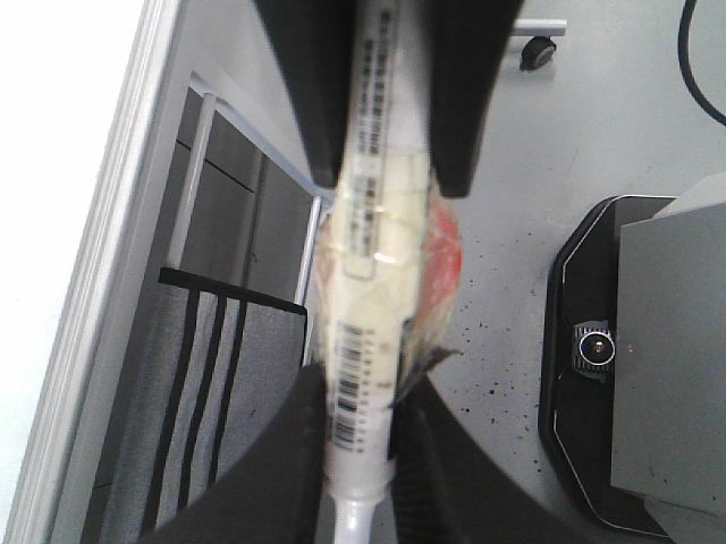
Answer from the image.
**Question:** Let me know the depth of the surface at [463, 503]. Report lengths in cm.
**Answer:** Maybe 6.9 cm.

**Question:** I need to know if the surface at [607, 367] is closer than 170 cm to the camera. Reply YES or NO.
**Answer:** YES

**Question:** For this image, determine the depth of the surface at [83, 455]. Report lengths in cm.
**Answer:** About 29.5 cm from the camera.

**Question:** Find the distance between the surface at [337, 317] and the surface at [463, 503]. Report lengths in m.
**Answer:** That's roughly 0.036 m.

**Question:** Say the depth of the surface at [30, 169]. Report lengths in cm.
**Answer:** Estimated at 27.1 cm.

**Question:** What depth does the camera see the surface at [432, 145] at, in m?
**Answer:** It's 0.087 m away.

